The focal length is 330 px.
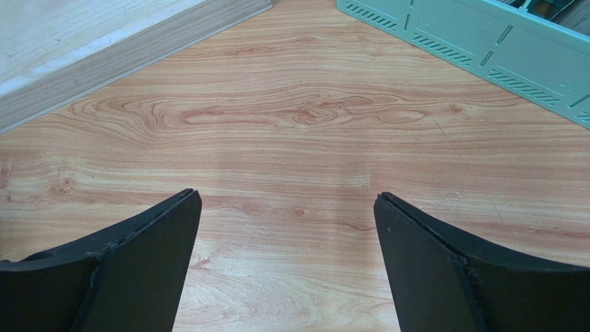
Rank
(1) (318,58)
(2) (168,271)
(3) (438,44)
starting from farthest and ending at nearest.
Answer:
(1) (318,58), (3) (438,44), (2) (168,271)

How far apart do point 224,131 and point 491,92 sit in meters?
0.27

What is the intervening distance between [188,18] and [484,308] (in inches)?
14.71

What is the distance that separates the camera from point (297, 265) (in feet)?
1.01

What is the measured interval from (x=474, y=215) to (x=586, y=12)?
18.0 centimetres

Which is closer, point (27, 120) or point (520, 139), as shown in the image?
point (520, 139)

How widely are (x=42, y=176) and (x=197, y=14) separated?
266mm

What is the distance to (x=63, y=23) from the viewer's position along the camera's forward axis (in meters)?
0.42

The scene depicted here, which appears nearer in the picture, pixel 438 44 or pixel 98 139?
pixel 438 44

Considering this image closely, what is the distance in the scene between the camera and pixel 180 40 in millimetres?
373

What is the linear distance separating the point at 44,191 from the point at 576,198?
0.55 meters

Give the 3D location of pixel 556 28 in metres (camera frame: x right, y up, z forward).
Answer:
(0.185, 0.098, 0.231)

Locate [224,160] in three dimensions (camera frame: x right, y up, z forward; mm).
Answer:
(-75, 6, 345)

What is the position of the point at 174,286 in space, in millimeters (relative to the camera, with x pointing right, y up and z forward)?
(-45, -45, 120)

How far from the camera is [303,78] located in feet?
1.16

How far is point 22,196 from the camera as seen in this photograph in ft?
1.23

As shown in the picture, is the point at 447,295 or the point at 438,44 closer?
the point at 447,295

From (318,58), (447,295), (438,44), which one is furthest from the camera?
(318,58)

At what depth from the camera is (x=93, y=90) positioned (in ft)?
1.29

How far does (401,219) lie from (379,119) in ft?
0.75

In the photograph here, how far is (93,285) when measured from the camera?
0.233 feet

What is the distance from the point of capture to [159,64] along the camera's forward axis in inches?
15.21

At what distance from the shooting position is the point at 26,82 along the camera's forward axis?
346mm
